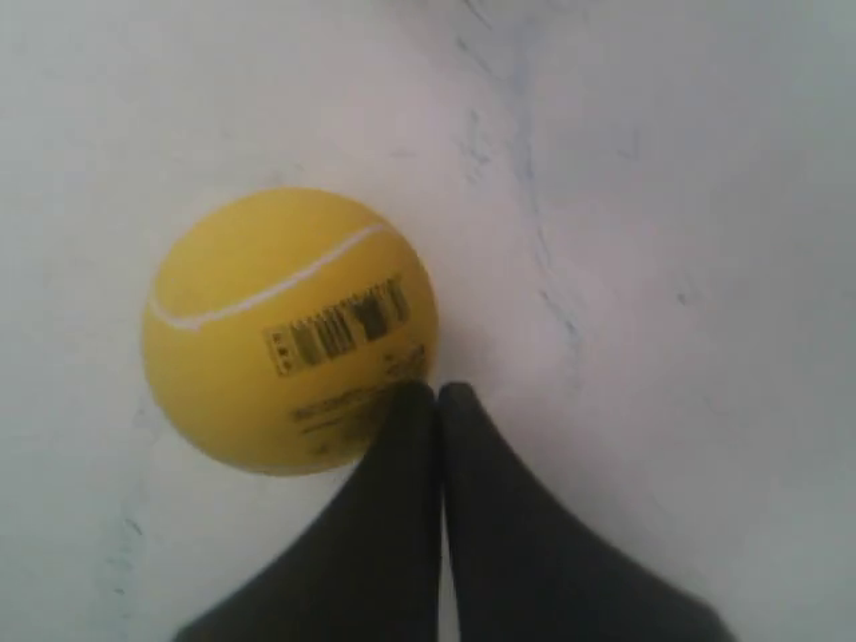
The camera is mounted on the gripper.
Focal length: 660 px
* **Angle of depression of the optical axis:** 79°
